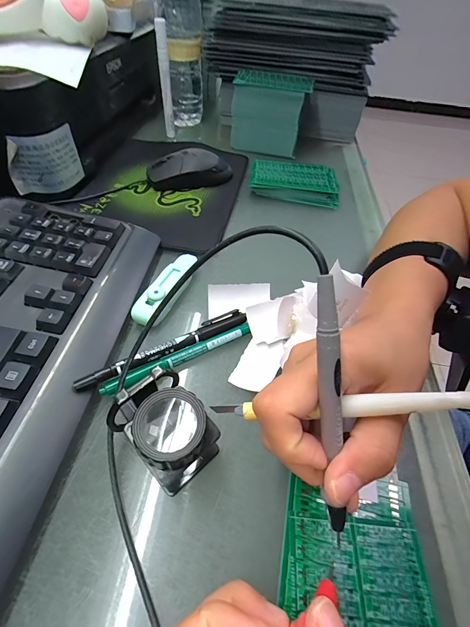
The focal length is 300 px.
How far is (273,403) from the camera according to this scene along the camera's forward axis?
132 millimetres

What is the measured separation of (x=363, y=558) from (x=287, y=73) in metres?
0.598

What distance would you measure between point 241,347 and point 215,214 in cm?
19.7

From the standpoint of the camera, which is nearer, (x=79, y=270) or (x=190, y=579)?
(x=190, y=579)

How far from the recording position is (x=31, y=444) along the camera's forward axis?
0.180 meters

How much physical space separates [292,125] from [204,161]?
0.535 ft

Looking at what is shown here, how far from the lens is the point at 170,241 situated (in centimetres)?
33.1

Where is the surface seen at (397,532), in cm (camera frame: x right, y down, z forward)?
(9.0, 12.1, 16.7)

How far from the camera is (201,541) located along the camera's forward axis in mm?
168

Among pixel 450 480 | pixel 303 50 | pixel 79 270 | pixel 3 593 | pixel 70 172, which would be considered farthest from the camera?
pixel 303 50

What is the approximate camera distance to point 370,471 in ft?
0.432

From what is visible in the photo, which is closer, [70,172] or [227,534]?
[227,534]

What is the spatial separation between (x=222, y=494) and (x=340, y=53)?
60.3 cm

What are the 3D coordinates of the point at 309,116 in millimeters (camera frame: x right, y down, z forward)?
(129, -338, 517)

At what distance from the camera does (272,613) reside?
118 mm

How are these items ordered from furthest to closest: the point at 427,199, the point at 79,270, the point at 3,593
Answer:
1. the point at 427,199
2. the point at 79,270
3. the point at 3,593

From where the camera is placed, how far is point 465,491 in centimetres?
19.6

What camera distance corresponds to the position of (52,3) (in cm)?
32.2

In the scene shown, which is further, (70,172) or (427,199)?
(70,172)

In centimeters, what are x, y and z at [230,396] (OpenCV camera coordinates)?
(-0.3, 6.1, 22.2)

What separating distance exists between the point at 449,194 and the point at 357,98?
323 millimetres

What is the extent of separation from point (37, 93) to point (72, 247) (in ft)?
0.545

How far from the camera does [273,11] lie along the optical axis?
425 mm
